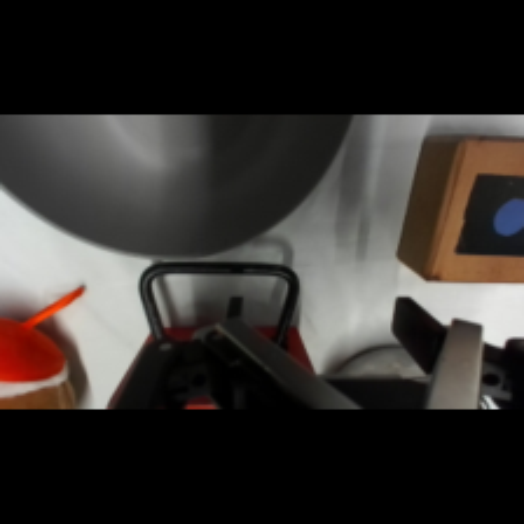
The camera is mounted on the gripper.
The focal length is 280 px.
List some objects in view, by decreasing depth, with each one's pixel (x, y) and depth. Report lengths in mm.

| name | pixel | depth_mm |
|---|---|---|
| orange spoon | [40, 316] | 194 |
| large gray bowl | [153, 185] | 176 |
| brown cardboard box | [459, 188] | 165 |

